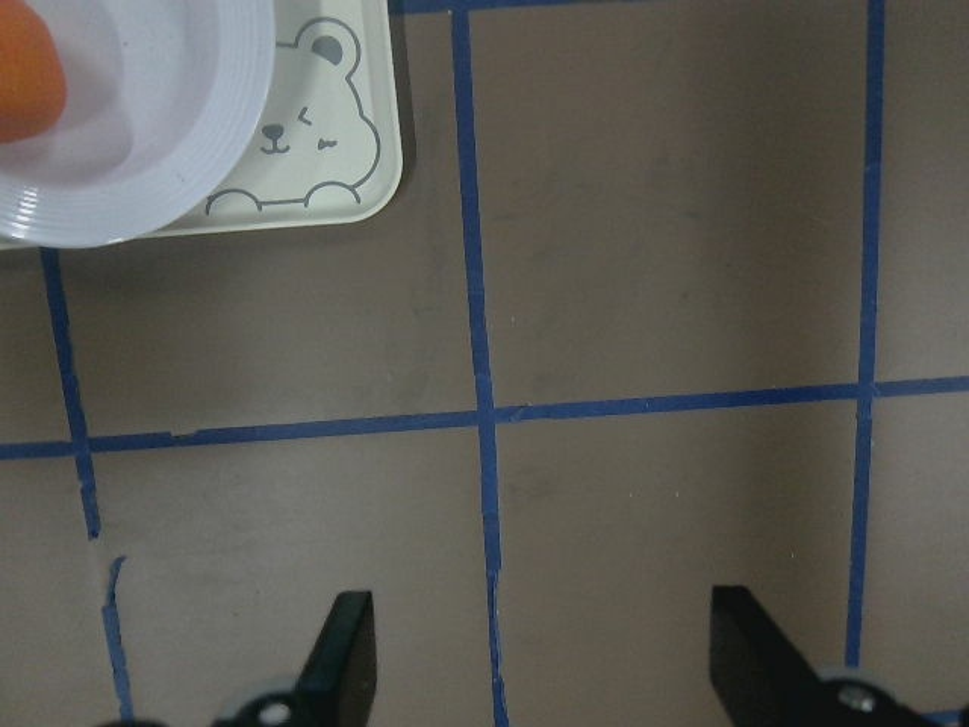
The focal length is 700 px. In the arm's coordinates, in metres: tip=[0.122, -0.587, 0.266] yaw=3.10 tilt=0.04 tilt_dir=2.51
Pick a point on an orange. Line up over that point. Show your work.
Orange: at (23, 74)
Going straight down, the gripper lands at: (495, 410)
Offset right in the picture ≈ -0.237 m
Offset up in the picture ≈ 0.186 m
Picture right, in the arm's axes = (cos(yaw), sin(yaw)) = (cos(3.10), sin(3.10)) = (-0.999, 0.042)
Picture up, in the arm's axes = (-sin(yaw), cos(yaw)) = (-0.042, -0.999)
Move = offset right × picture right + offset up × picture up = -0.237 × (-0.999, 0.042) + 0.186 × (-0.042, -0.999) = (0.229, -0.196) m
New position = tip + move = (0.122, -0.587) + (0.229, -0.196) = (0.351, -0.783) m
Length of the move = √(0.229² + (-0.196)²) = 0.301 m
Lined up before moving (within 0.02 m)? 0.301 ≥ 0.02, so no
